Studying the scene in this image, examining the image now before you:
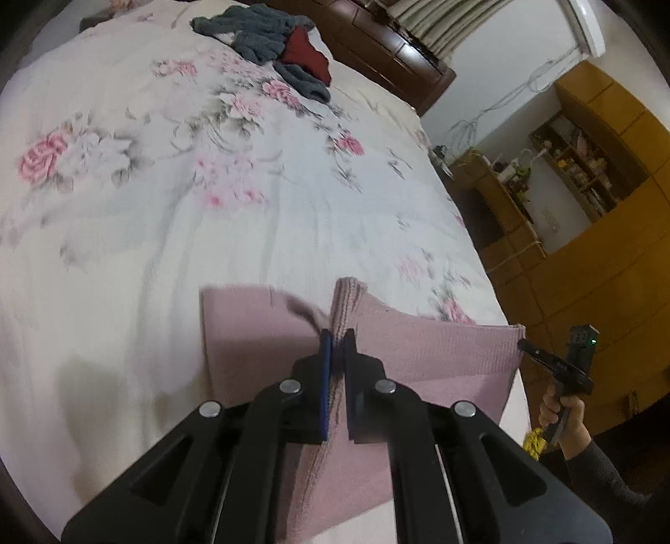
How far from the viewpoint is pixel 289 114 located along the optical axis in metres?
0.564

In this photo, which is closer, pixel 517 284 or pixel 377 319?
pixel 377 319

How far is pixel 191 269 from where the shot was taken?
0.838 feet

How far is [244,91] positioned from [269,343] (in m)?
0.601

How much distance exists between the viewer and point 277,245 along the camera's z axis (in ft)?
1.183

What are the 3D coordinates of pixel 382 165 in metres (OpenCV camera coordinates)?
(0.142, -0.338, 0.730)

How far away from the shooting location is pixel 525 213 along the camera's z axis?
158.3 cm

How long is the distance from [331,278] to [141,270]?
26.7cm

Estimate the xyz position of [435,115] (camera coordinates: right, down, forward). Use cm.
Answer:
(74.9, -120.5, 156.6)

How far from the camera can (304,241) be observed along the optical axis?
397mm

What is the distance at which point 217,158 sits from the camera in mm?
359

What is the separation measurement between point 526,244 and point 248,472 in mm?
1929

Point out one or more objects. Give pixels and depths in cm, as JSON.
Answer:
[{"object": "pink knit sweater", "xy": [259, 330], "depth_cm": 27.6}, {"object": "floral bedspread", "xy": [210, 218], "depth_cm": 30.5}]

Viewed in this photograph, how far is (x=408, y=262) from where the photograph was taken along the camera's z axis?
53.8 centimetres

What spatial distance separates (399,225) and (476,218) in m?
1.553

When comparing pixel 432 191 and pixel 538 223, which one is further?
pixel 538 223

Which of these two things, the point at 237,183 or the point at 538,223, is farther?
the point at 538,223

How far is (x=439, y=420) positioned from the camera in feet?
0.196
